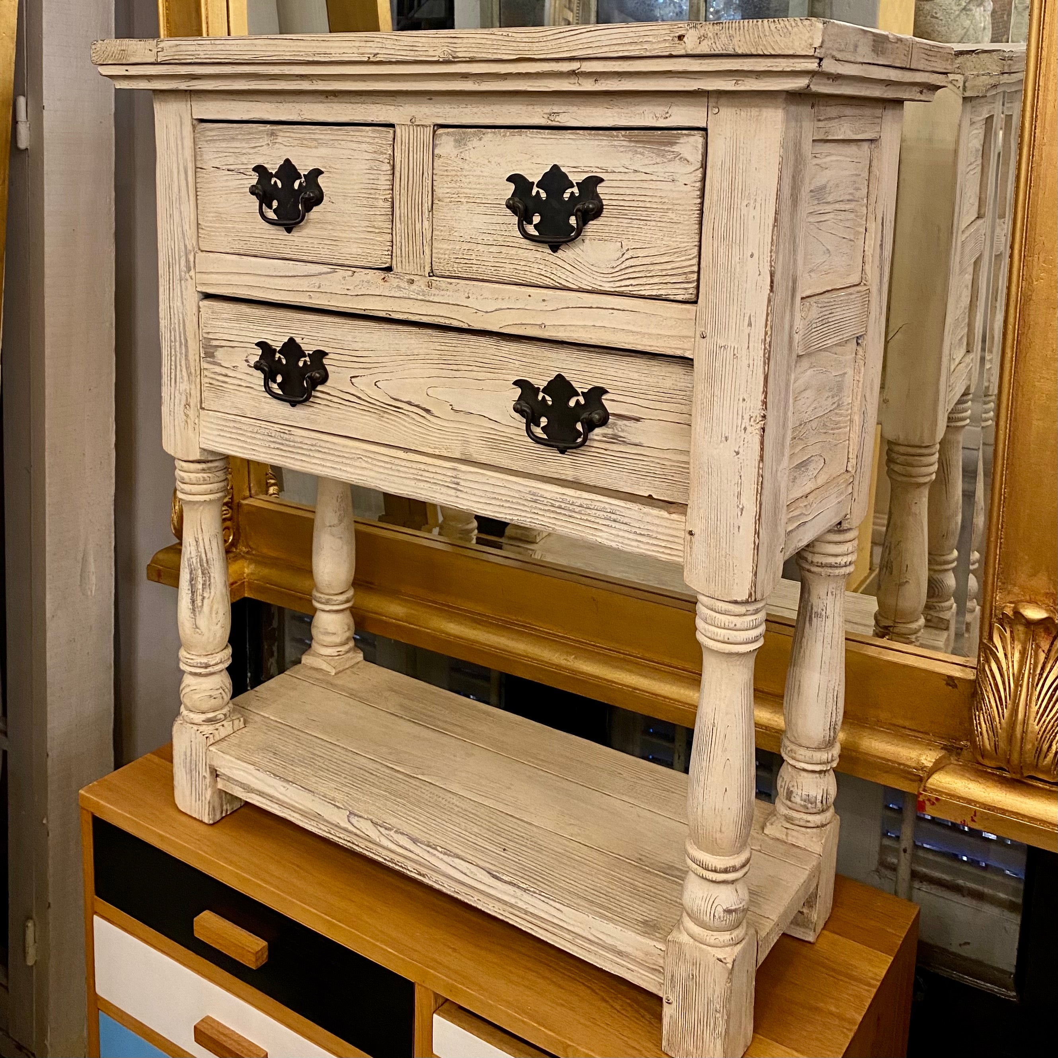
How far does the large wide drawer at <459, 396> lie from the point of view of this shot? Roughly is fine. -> Roughly 162 cm
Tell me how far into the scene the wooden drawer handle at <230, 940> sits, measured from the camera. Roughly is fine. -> Roughly 188 cm
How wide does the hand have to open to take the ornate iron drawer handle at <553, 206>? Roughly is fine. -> Roughly 8 cm
